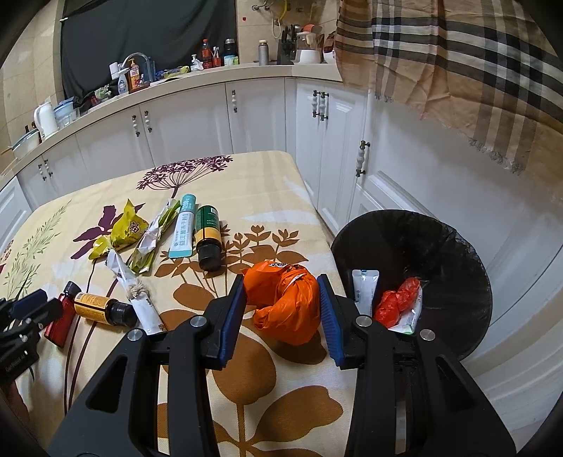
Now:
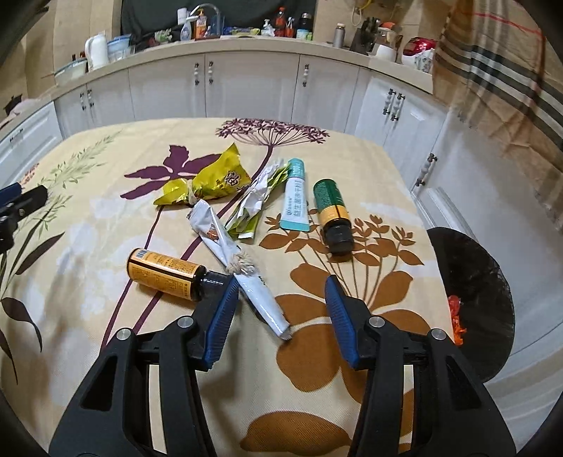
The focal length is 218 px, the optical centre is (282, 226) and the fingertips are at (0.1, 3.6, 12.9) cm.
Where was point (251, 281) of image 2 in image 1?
[138, 303]
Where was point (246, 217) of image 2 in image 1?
[141, 256]
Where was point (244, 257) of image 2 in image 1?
[135, 286]
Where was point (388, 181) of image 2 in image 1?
[282, 187]
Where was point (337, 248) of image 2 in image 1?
[206, 265]
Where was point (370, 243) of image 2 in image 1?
[245, 253]
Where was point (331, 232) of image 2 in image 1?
[200, 252]
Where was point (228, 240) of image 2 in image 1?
[129, 276]
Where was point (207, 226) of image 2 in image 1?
[116, 268]
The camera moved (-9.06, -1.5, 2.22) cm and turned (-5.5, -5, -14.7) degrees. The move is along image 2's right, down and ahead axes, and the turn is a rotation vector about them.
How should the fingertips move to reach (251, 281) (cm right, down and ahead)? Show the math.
Same point in image 1: (138, 303)
Lens distortion: too large to triangulate
Depth by eye ≈ 12.4 cm
Right of the camera ≈ -1.8 cm
Down from the camera ≈ 3.3 cm
From the fingertips = (right, down, depth) − fingertips = (-1.8, 3.3, 12.4) − (0.1, 3.6, 12.9) = (-1.9, -0.3, -0.5) cm
Between the fingers? yes
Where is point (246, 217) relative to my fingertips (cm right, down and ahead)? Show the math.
Same point in image 1: (141, 256)
Lens distortion: too large to triangulate
Depth by eye ≈ 16.1 cm
Right of the camera = (x − centre x) × depth / focal length = (246 − 282) × 16.1 / 218 = -2.7 cm
Down from the camera = (y − centre y) × depth / focal length = (217 − 226) × 16.1 / 218 = -0.7 cm
From the fingertips = (right, down, depth) − fingertips = (-2.7, -0.7, 16.1) − (0.1, 3.6, 12.9) = (-2.8, -4.3, 3.2) cm
Between the fingers? no
